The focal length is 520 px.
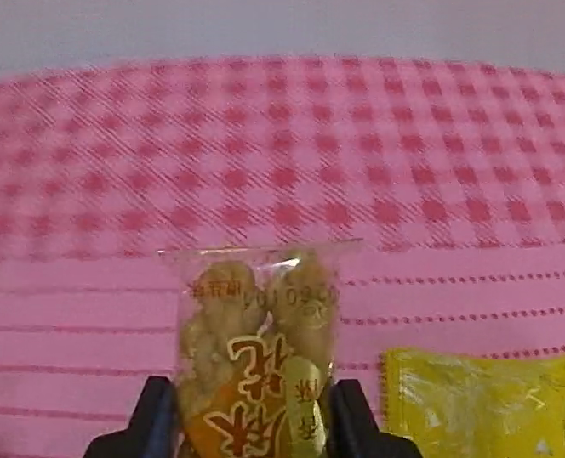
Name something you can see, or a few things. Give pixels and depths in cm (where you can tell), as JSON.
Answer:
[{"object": "clear snack packet", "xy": [257, 414]}, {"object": "pink cloth", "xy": [516, 193], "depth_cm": 26.9}]

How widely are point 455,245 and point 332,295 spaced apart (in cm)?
14.6

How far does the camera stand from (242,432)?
103 millimetres

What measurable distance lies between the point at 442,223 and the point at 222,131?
0.434 feet

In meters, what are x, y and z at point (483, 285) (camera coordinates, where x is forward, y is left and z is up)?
(0.233, -0.095, -0.026)

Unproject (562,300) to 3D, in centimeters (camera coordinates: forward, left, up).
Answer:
(22.7, -13.7, -3.3)

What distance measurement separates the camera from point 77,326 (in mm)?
216

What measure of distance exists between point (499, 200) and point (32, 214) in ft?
0.819

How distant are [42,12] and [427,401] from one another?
1.068 ft

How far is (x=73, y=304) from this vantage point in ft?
0.730

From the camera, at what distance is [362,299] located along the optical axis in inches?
8.93

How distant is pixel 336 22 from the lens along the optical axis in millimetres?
328

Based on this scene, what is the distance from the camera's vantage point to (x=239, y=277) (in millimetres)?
122

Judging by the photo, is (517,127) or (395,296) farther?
(517,127)

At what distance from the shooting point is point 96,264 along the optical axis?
236mm

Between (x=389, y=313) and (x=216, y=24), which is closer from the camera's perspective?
(x=389, y=313)

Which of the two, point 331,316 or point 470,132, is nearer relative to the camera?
point 331,316

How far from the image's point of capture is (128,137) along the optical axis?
29.2 cm
